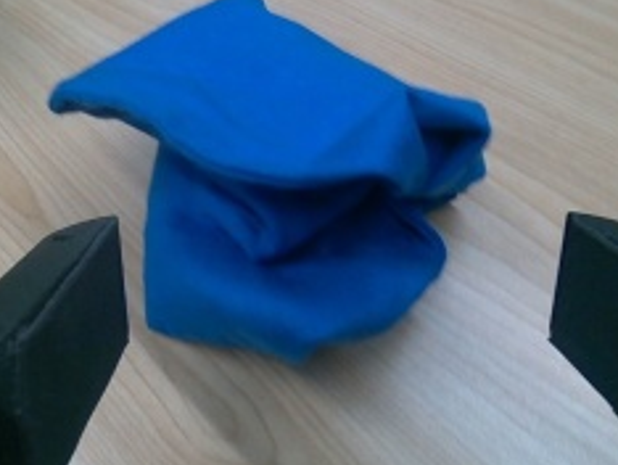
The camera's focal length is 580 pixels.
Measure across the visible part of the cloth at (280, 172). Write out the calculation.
Actual span ≈ 10.0 cm
Opposite edges: (146, 233), (449, 96)
Apparent span = sqrt((449 - 146)^2 + (233 - 96)^2) = 333 px
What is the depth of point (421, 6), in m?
0.283
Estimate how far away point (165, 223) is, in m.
0.172
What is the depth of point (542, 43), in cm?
26.6
